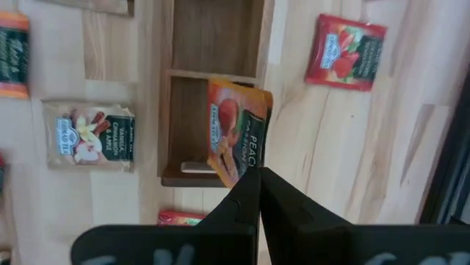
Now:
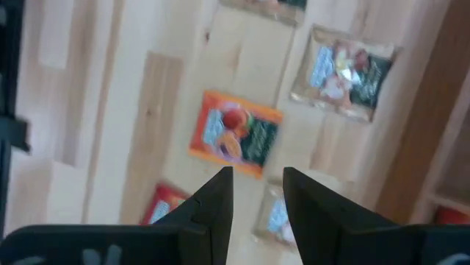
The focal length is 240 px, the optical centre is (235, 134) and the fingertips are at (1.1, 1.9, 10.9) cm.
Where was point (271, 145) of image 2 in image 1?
[28, 58]
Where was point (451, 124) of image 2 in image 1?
out of view
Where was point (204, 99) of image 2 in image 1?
out of view
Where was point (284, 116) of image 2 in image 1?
[33, 20]
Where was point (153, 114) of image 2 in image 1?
out of view
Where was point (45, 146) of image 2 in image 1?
out of view
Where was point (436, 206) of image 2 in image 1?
[171, 76]
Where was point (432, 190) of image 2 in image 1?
[169, 64]
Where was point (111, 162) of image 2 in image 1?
out of view
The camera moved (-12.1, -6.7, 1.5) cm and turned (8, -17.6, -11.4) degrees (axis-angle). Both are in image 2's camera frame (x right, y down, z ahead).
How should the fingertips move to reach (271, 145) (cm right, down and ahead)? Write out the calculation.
In image 1: (28, 58)
Lens distortion: small
With the camera's turn undone = (28, 58) rotated by (-8, 17.6, 11.4) degrees = (148, 78)
Disparity in x = 148 - 271 = -123 px
Pixels from centre = 148 - 235 = -87 px
Depth = (focal length × move right - pixels from centre × move ahead) / disparity = (240 × (-12.1) - (-87) × 1.5) / (-123) = (-2904 - (-130.5)) / (-123) = -2773.5 / (-123) = 22.5 cm
Right of the camera = (x - centre x) × depth / focal length = (271 - 235) × 22.5 / 240 = 3.4 cm
Down from the camera = (y - centre y) × depth / focal length = (145 - 134) × 22.5 / 240 = 1.0 cm
Offset = (right, down, depth) - fingertips = (3.4, 1.0, 22.5) - (1.1, 1.9, 10.9) = (2.3, -0.9, 11.6) cm
Between the fingers? no
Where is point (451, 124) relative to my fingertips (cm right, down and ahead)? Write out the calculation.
In image 1: out of view, so can't triangulate
Estimated depth ≈ 15.9 cm
Right of the camera ≈ 14.5 cm
Down from the camera ≈ -0.7 cm
Offset = (right, down, depth) - fingertips = (14.5, -0.7, 15.9) - (1.1, 1.9, 10.9) = (13.4, -2.6, 5.0) cm
Between the fingers? no
